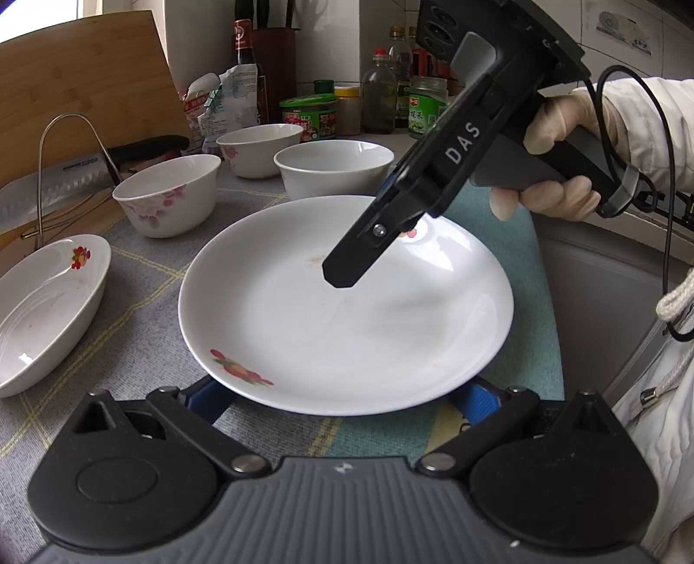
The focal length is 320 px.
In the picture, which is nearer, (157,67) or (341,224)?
(341,224)

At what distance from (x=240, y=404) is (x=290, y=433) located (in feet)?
0.093

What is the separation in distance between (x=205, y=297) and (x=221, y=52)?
1.923 ft

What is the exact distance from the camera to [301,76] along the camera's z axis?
56.9 cm

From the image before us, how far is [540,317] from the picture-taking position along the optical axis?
187 mm

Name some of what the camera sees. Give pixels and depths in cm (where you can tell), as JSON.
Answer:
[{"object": "cutting board", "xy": [87, 87]}, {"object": "round white plate", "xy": [347, 330], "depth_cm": 16.8}]

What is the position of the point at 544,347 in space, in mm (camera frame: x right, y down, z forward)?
(121, 34, 166)

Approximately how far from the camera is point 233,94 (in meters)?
0.430

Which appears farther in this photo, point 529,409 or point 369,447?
point 369,447

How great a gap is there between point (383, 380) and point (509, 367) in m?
0.074

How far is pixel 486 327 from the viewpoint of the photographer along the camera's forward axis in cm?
13.9

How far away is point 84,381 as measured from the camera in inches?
5.57

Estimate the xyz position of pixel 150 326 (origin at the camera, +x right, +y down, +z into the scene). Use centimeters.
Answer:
(-12.4, 2.3, 18.0)

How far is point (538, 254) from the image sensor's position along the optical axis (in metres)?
0.248

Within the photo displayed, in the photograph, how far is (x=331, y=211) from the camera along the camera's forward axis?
0.733ft

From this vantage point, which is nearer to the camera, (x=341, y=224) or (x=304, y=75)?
(x=341, y=224)

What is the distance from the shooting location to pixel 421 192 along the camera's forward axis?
0.335ft

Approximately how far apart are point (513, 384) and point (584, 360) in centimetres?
74.9
